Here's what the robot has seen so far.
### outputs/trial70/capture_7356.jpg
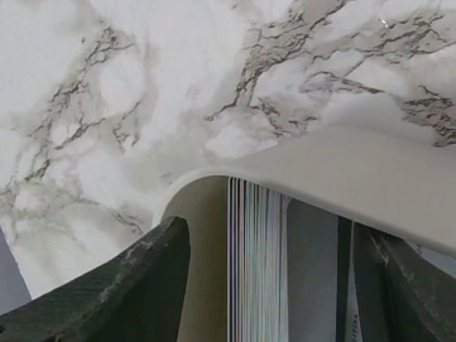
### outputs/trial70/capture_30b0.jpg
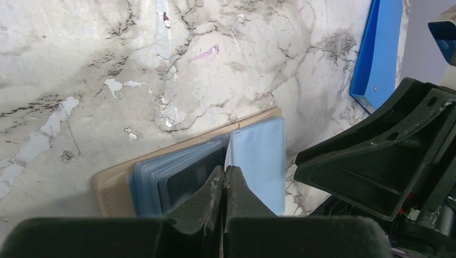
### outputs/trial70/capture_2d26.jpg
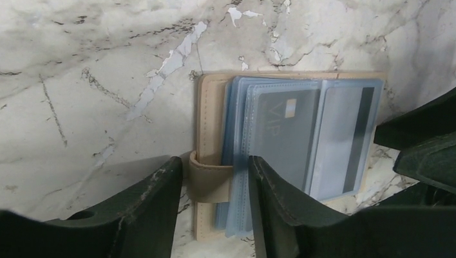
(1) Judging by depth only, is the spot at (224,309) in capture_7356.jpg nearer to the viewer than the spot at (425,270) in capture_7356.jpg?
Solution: No
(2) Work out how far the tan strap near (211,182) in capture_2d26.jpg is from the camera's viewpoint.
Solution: Approx. 15.2 cm
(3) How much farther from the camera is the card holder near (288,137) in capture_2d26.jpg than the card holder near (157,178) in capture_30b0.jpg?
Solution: 4.3 cm
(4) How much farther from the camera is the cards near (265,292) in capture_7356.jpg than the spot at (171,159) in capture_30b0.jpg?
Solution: 3.0 cm
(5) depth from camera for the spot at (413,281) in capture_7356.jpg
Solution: Approx. 9.3 cm
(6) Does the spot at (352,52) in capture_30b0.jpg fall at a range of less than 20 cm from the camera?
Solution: No
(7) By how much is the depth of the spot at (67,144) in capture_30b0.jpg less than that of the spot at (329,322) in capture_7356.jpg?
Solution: 7.8 cm
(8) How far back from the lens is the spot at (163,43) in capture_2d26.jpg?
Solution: Approx. 13.0 cm
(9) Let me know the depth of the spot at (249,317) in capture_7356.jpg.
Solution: Approx. 18.2 cm
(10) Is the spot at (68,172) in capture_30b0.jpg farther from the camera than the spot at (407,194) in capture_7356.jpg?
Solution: No
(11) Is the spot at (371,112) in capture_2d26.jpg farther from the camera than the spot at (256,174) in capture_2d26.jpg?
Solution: Yes
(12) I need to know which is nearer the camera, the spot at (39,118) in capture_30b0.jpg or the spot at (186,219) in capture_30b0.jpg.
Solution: The spot at (186,219) in capture_30b0.jpg
